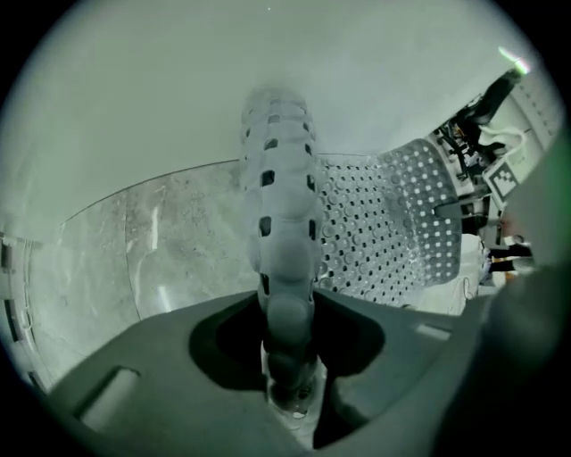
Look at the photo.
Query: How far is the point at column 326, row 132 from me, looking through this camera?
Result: 18.6 centimetres.
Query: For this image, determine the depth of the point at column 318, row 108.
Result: 14.8 centimetres.
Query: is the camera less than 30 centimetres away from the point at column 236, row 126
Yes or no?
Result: Yes.
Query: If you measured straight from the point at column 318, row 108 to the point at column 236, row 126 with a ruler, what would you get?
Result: 11.4 centimetres.
